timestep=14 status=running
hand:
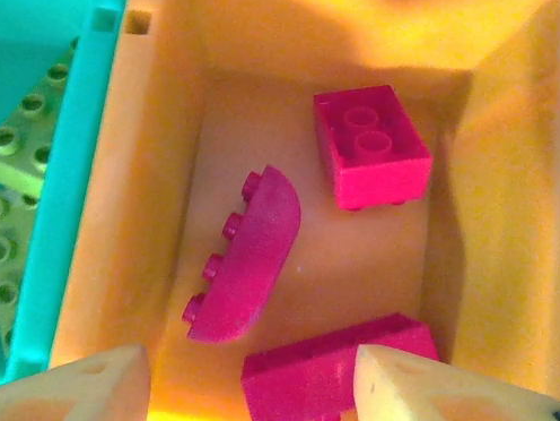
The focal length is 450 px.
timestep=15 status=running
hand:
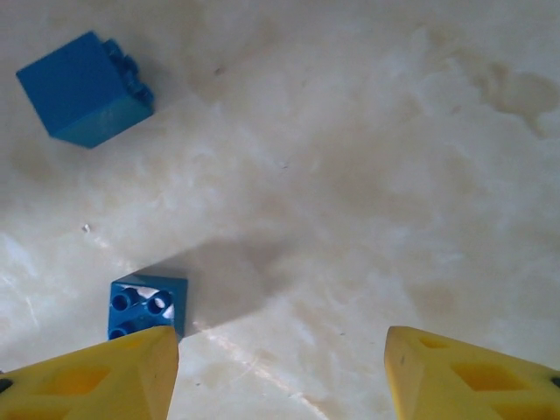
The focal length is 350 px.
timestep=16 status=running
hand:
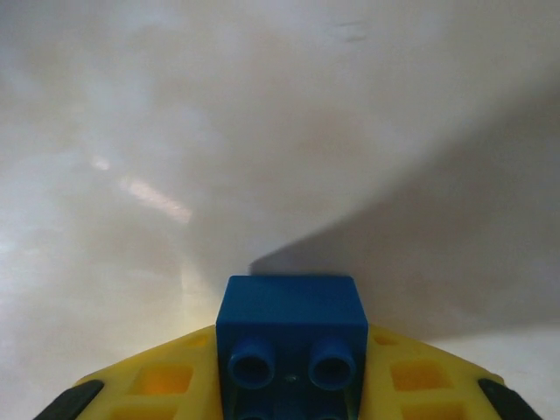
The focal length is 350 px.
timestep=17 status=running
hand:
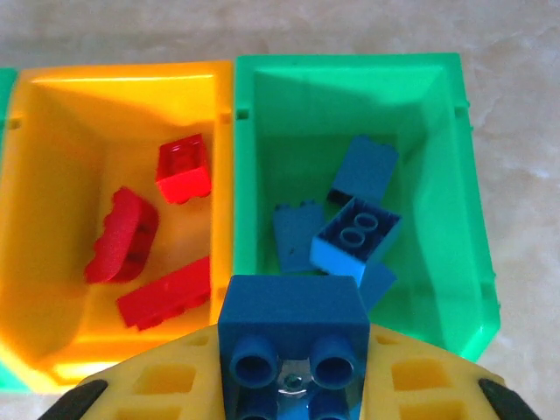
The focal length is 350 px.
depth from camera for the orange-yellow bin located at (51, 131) About 19.8 centimetres from the camera.
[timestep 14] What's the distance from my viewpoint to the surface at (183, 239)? Around 17.7 centimetres.
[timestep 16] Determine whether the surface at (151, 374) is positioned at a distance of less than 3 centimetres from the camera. No.
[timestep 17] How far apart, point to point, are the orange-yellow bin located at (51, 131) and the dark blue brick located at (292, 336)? Around 20.0 centimetres, point to point.
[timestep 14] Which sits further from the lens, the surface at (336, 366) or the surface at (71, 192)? The more distant is the surface at (336, 366).
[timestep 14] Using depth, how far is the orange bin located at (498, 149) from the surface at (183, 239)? Looks like 11.6 centimetres.
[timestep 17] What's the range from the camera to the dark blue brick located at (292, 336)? I'd estimate 6.9 centimetres.
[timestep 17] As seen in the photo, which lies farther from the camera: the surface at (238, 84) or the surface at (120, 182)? It's the surface at (120, 182).
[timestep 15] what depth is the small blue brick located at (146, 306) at It's roughly 15.4 centimetres from the lens.
